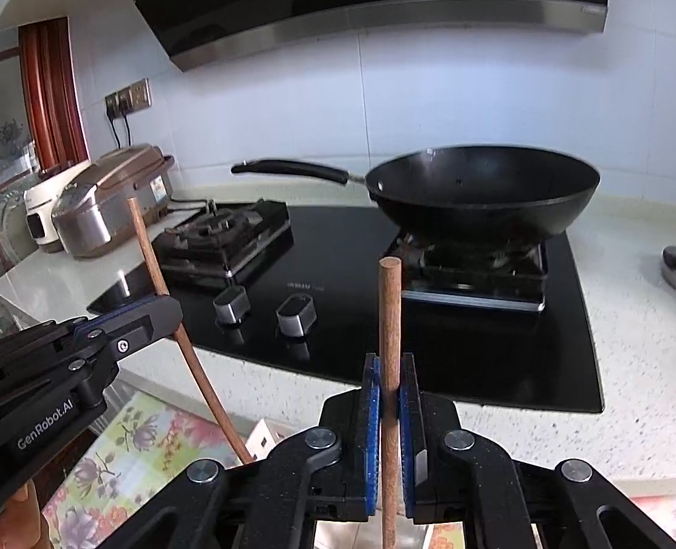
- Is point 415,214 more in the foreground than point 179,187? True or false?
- true
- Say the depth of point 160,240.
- about 25.6 in
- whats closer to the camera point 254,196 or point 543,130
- point 543,130
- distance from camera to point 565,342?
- about 13.9 in
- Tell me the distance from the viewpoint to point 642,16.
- about 15.5 in
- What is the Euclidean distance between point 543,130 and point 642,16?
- about 13.5 in
